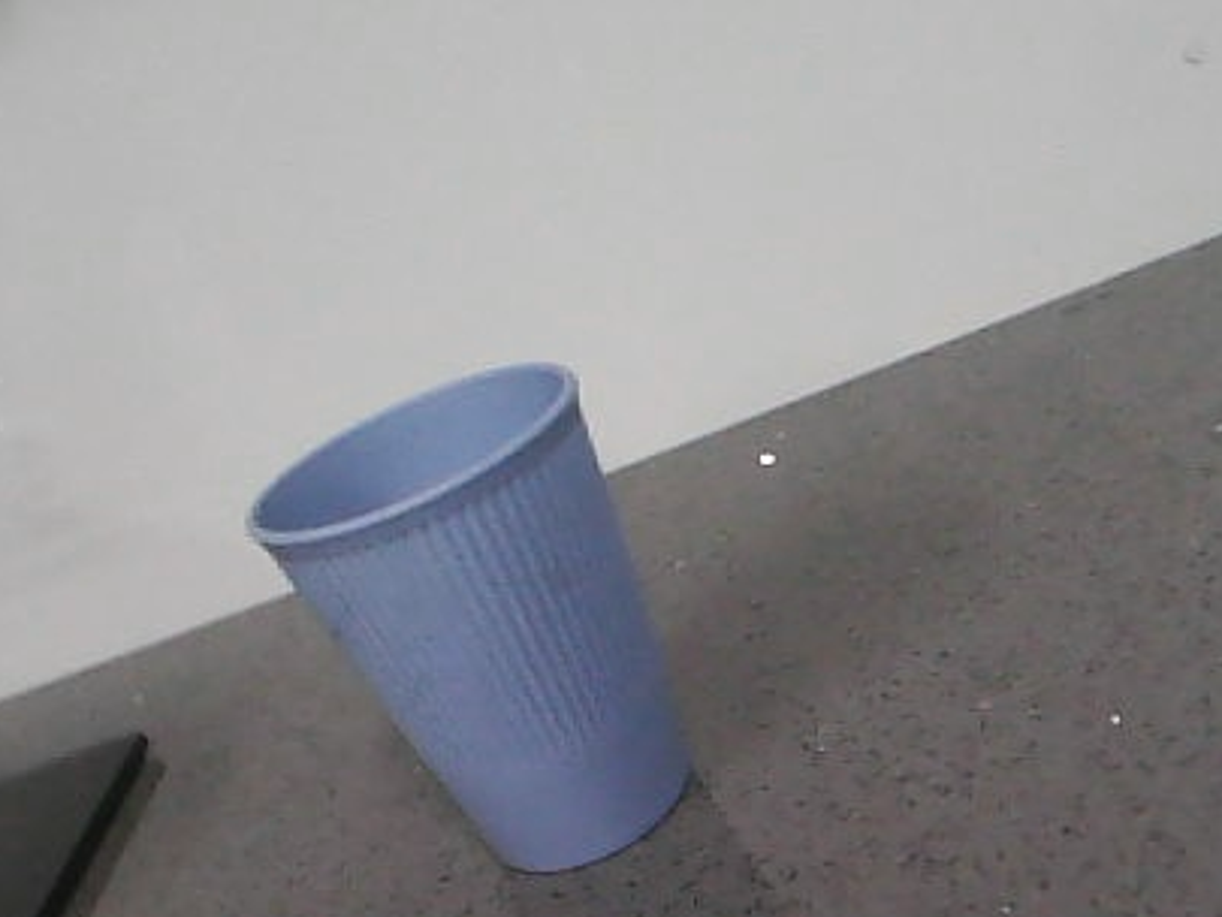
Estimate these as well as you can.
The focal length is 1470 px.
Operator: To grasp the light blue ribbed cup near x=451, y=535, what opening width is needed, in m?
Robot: ~0.066 meters.
